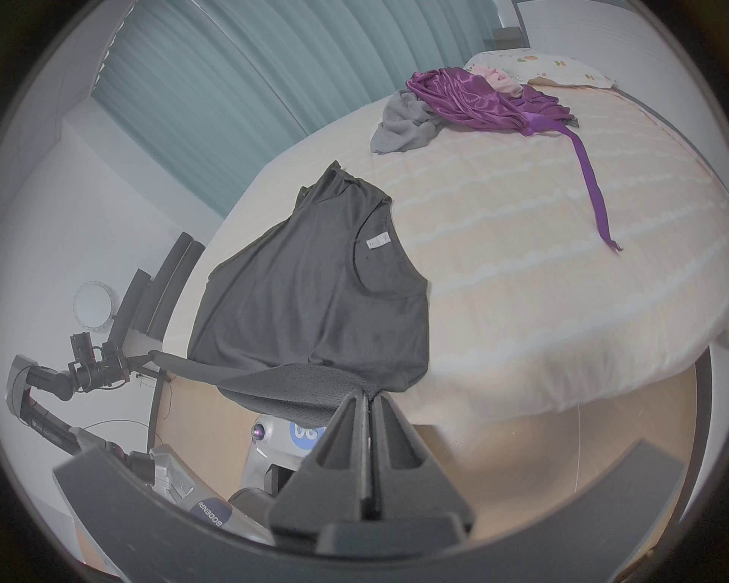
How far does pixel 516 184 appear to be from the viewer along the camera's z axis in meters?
0.204

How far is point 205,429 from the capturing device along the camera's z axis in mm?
816

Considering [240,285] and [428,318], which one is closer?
[428,318]

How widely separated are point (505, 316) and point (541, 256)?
0.078 meters

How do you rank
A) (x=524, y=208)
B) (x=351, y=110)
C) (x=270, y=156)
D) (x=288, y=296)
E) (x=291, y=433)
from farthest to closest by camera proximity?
(x=270, y=156), (x=351, y=110), (x=291, y=433), (x=288, y=296), (x=524, y=208)

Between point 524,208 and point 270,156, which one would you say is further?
point 270,156

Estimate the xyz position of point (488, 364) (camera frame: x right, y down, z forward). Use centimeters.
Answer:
(10.5, 6.2, 14.4)

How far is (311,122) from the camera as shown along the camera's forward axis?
126.1cm

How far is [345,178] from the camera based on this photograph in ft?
1.220

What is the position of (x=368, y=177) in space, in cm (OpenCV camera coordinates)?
(0.8, -23.4, 37.1)

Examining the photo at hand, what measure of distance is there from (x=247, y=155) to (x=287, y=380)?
225.8 centimetres

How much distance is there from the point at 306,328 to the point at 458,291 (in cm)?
18.4

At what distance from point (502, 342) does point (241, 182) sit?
8.394ft

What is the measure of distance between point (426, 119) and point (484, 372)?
0.478 m

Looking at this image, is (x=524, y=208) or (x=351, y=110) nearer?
(x=524, y=208)

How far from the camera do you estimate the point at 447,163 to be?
0.288 metres

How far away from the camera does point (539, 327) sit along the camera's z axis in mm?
133

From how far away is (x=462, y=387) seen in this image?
14.9cm

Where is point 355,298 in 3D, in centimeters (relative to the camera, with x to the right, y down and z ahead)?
(-1.0, 0.8, 22.8)

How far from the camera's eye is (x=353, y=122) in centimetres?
71.8

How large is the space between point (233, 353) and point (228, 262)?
1.104 ft

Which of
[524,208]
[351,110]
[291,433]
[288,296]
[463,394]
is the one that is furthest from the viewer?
[351,110]

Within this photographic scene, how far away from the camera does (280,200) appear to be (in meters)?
0.545
